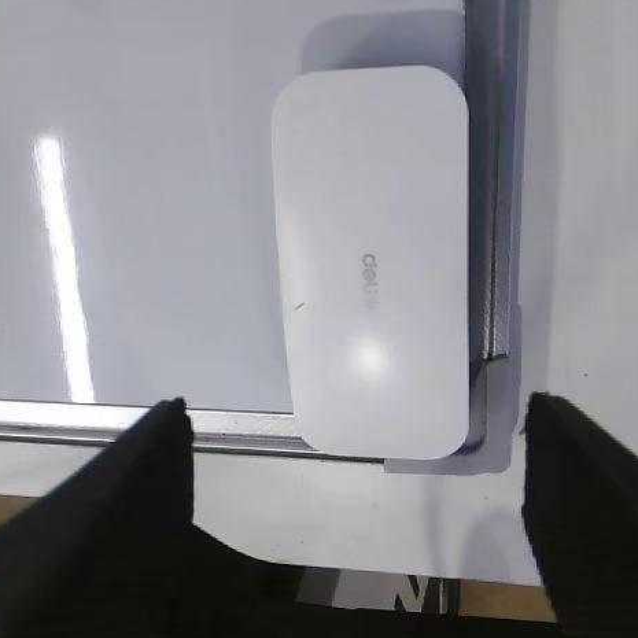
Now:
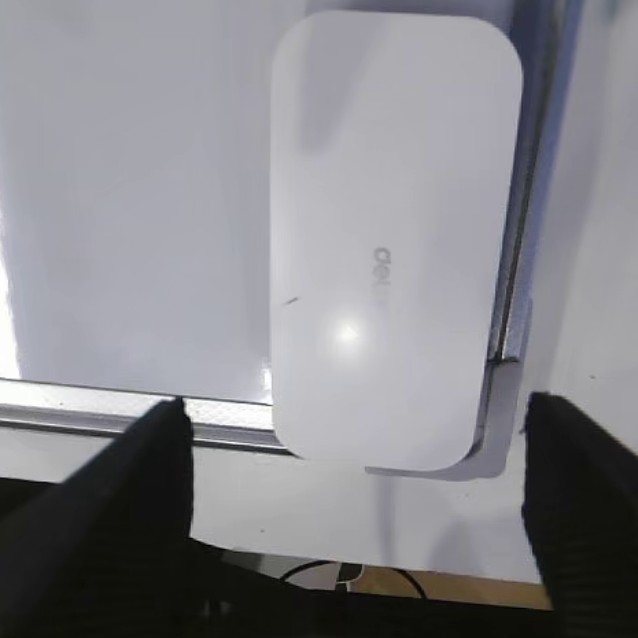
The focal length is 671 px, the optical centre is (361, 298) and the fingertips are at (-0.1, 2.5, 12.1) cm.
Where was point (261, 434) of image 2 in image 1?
[291, 441]
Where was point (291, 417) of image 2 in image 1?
[310, 417]
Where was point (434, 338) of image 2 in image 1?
[420, 330]
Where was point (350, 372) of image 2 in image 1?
[354, 371]
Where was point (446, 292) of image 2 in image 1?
[426, 288]
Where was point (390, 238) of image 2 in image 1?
[374, 245]
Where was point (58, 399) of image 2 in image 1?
[120, 419]
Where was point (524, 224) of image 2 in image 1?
[496, 235]
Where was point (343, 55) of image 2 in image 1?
[324, 104]
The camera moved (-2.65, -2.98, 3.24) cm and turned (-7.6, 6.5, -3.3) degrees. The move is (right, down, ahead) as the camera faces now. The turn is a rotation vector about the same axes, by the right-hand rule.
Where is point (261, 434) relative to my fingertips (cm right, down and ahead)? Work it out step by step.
Match in image 1: (291, 441)
Lens distortion: small
Corrected for the turn = (291, 441) rotated by (7.6, -6.5, 3.3) degrees = (209, 345)
Parallax in y = 345 - 434 = -89 px
Pixels from centre = 345 - 298 = 47 px
Depth = (focal length * move down - pixels from centre * move ahead) / parallax = (671 * (-2.98) - 47 * 3.24) / (-89) = (-1999.58 - 152.28) / (-89) = -2151.86 / (-89) = 24.2 cm
Right of the camera = (x - centre x) * depth / focal length = (261 - 361) * 24.2 / 671 = -3.6 cm
Down from the camera = (y - centre y) * depth / focal length = (434 - 298) * 24.2 / 671 = 4.9 cm
From the fingertips = (right, down, depth) - fingertips = (-3.6, 4.9, 24.2) - (-0.1, 2.5, 12.1) = (-3.5, 2.4, 12.1) cm
Would closing now pinch that exact spot? no
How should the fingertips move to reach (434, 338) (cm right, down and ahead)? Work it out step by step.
Match in image 1: (420, 330)
Lens distortion: small
Corrected for the turn = (420, 330) rotated by (7.6, -6.5, 3.3) degrees = (344, 242)
Parallax in y = 242 - 338 = -96 px
Pixels from centre = 242 - 298 = -56 px
Depth = (focal length * move down - pixels from centre * move ahead) / parallax = (671 * (-2.98) - (-56) * 3.24) / (-96) = (-1999.58 - (-181.44)) / (-96) = -1818.14 / (-96) = 18.9 cm
Right of the camera = (x - centre x) * depth / focal length = (434 - 361) * 18.9 / 671 = 2.1 cm
Down from the camera = (y - centre y) * depth / focal length = (338 - 298) * 18.9 / 671 = 1.1 cm
From the fingertips = (right, down, depth) - fingertips = (2.1, 1.1, 18.9) - (-0.1, 2.5, 12.1) = (2.2, -1.4, 6.8) cm
Would closing now pinch that exact spot? no
